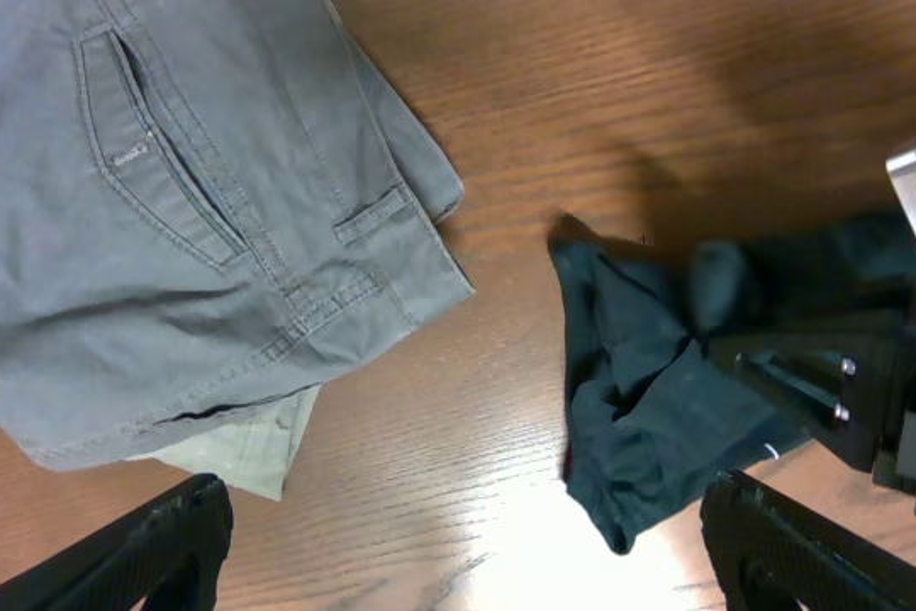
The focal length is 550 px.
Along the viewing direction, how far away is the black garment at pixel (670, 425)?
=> 34cm or so.
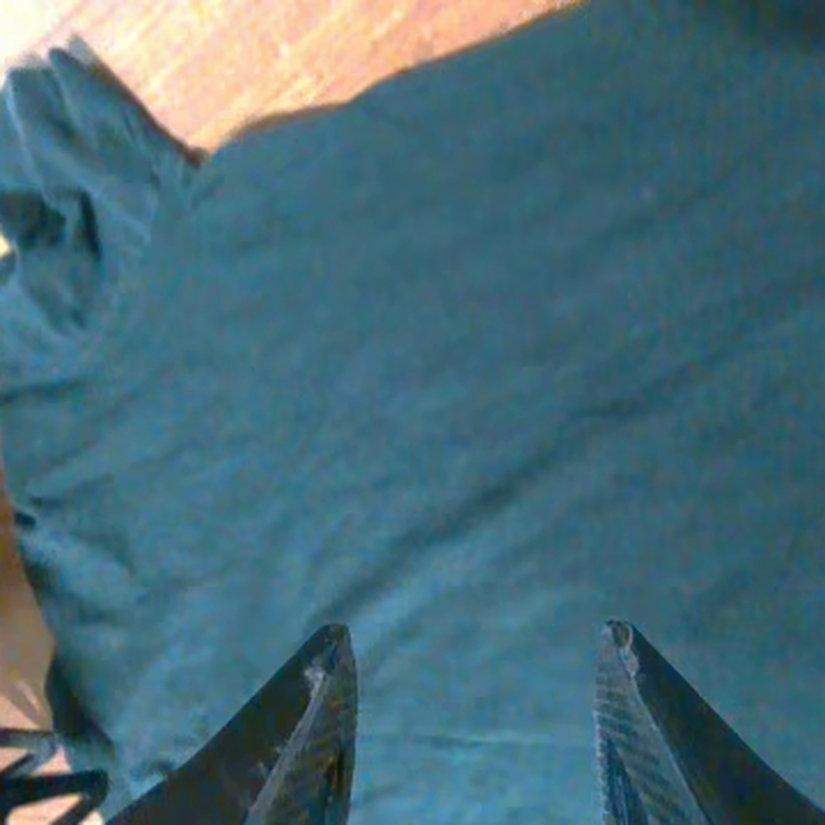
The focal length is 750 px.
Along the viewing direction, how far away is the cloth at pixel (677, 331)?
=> 24cm or so.
